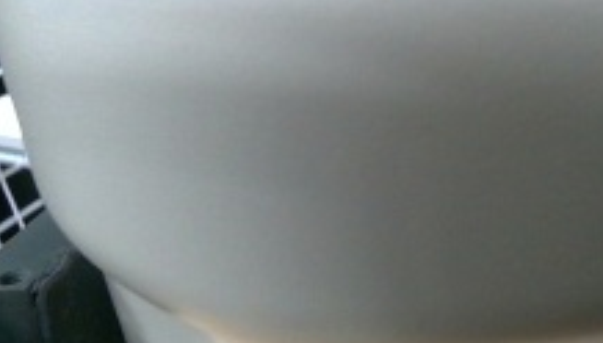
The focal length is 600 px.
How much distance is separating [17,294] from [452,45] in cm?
5.7

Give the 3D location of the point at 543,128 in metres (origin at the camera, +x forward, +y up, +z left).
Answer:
(0.042, 0.003, -0.018)

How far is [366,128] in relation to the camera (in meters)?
0.044

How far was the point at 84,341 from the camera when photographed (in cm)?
8.0

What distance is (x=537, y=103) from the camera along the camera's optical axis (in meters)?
0.041

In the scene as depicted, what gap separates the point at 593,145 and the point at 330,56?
0.020m

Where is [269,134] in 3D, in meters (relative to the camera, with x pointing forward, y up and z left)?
(0.046, 0.003, 0.002)

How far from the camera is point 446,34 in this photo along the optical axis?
0.130ft

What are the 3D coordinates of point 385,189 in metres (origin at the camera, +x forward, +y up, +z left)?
(0.046, -0.001, -0.007)

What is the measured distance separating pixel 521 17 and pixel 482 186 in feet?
0.042

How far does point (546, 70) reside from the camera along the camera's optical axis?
1.58 inches

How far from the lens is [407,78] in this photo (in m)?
0.041

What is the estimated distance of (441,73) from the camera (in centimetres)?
4.1

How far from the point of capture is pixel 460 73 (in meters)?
0.041

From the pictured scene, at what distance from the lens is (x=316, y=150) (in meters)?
0.045
